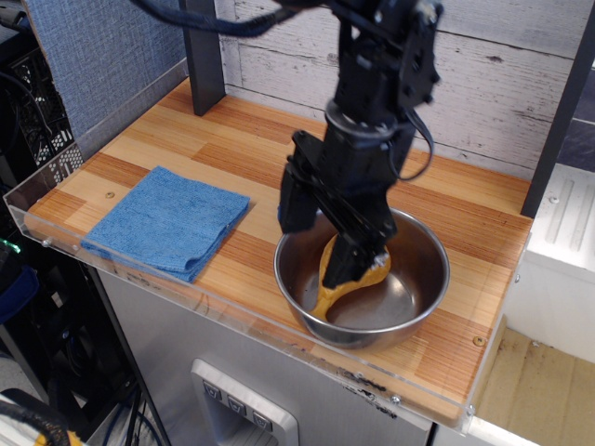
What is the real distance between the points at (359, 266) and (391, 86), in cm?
11.9
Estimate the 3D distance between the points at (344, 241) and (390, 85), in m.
0.09
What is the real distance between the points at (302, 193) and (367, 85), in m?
0.10
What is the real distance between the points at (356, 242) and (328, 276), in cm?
4.2
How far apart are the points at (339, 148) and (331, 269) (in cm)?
7.7
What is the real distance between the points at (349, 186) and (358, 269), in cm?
6.2
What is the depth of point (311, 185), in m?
0.36
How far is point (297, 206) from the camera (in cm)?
38.0
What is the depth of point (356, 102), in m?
0.30
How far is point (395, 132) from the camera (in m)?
0.32
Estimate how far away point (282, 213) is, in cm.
38.6
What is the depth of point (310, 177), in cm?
36.5
